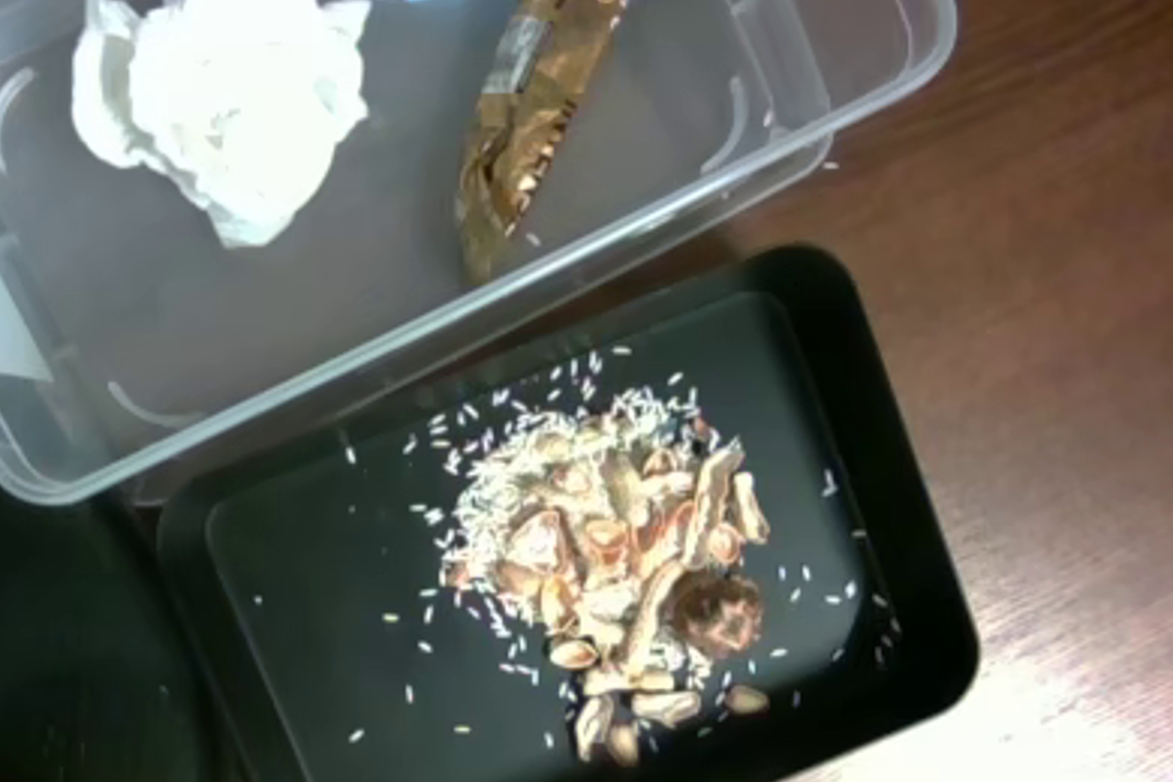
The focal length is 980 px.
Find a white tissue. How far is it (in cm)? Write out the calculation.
Position in the image: (221, 82)
Edge pixels: (73, 121), (359, 121)
Size in the image = 359 − 73 = 286 px
Actual size ≈ 9.8 cm
Depth = focal length × actual size ÷ size in the image = 980 × 9.8 ÷ 286 = 33.6 cm
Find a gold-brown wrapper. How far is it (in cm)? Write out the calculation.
Position in the image: (533, 91)
Edge pixels: (480, 105), (558, 143)
Size in the image = √((558 − 480)² + (143 − 105)²) = 87 px
Actual size ≈ 3.3 cm
Depth = focal length × actual size ÷ size in the image = 980 × 3.3 ÷ 87 = 37.2 cm
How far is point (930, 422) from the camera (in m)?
0.401
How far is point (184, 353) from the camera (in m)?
0.379
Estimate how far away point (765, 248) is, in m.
0.392
